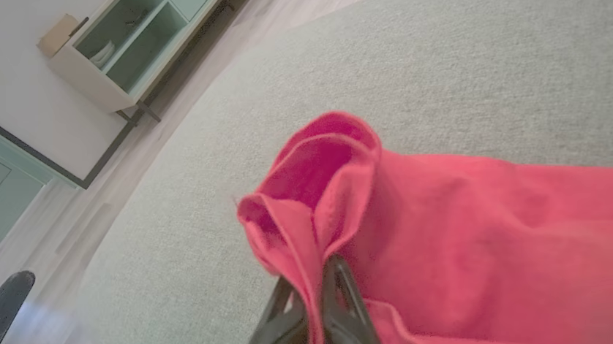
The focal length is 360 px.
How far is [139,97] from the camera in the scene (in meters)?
1.959

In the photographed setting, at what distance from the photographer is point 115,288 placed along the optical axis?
1.249 ft

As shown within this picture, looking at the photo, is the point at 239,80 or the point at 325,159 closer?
the point at 325,159

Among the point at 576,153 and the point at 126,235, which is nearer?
the point at 576,153

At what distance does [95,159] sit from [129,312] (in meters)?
2.096

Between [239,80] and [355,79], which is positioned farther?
[239,80]

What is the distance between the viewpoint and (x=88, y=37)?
6.155ft

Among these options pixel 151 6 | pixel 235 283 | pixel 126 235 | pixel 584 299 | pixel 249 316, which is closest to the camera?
pixel 584 299

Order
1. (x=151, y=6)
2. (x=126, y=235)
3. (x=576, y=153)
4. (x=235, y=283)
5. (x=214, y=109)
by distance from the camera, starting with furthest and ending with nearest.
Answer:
(x=151, y=6) → (x=214, y=109) → (x=126, y=235) → (x=235, y=283) → (x=576, y=153)

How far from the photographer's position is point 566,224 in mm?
132

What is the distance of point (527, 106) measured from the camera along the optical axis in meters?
0.193

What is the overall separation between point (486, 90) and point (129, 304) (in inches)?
14.10

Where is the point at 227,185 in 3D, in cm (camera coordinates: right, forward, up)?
(-7.4, 33.8, -1.3)

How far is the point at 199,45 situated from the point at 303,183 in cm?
256.4

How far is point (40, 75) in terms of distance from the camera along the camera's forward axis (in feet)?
6.279

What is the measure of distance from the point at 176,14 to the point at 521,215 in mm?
2197

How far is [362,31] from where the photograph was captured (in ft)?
1.214

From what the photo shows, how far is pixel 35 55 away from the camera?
188.6cm

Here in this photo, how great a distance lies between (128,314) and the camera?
13.25 inches

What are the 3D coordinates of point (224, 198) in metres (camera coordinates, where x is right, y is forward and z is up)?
(-0.074, 0.329, -0.024)

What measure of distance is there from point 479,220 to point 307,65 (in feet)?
0.955

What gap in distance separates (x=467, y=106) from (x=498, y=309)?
132 mm

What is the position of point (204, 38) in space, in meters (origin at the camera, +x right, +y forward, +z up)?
(-0.652, 2.485, 0.842)
